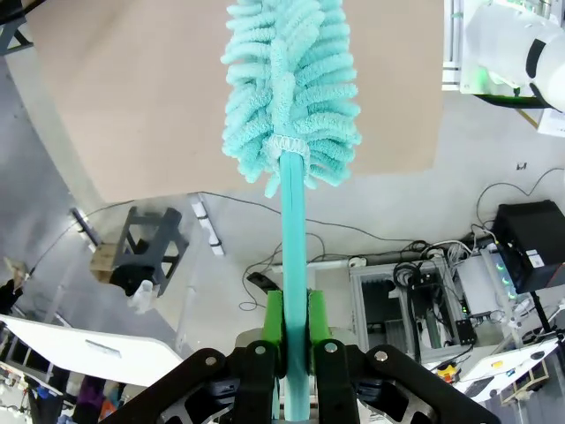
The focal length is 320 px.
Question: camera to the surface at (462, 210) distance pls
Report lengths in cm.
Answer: 163.9 centimetres

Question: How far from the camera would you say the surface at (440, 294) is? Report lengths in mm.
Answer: 1676 millimetres

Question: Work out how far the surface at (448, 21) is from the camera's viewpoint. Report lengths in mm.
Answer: 435 millimetres

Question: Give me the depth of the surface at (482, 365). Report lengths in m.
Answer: 1.290 metres

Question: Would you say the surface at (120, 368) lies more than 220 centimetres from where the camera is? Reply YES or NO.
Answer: NO

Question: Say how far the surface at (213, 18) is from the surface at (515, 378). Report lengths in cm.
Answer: 236.6 centimetres

